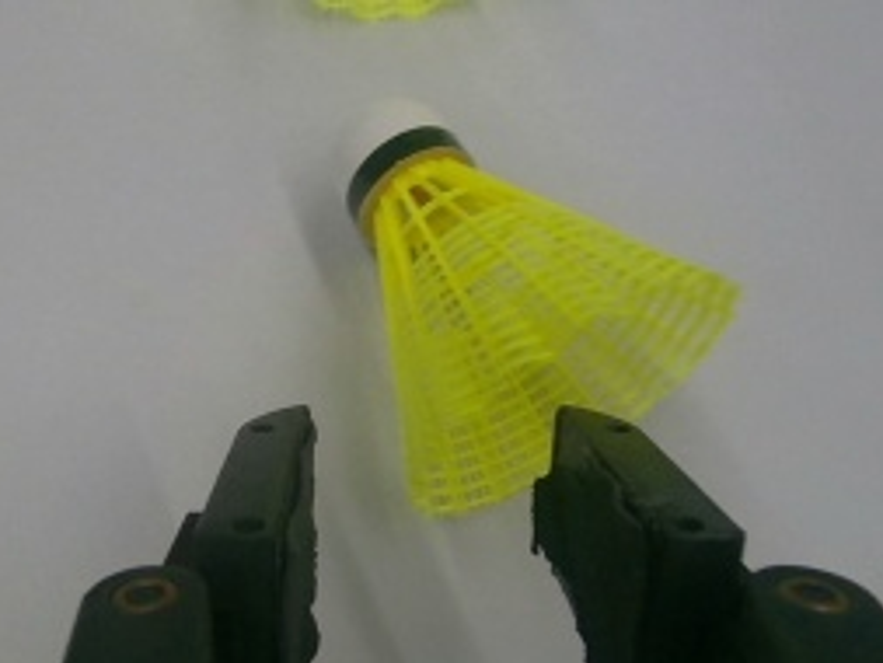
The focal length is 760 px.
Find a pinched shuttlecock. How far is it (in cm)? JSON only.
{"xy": [546, 315], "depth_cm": 15.1}
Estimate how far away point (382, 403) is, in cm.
15.9
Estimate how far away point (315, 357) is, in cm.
15.9
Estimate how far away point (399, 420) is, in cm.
15.9
